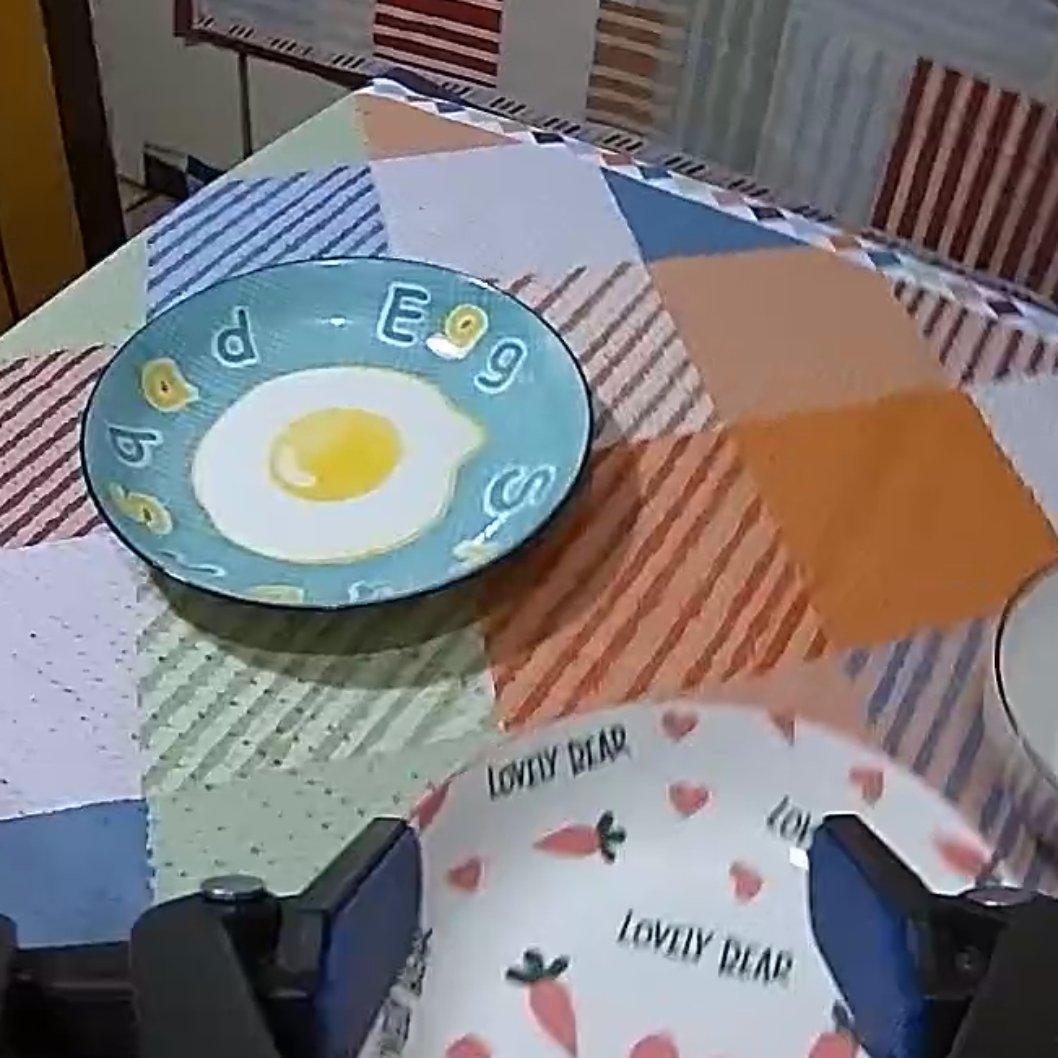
**If you pull the blue plate seen at <316, 433> toward the centre of the photo, on which side of it are you, right or left?**
right

**Turning the photo upside down by flipping it top to bottom, on which side would the blue plate seen at <316, 433> appear, left or right?**
left

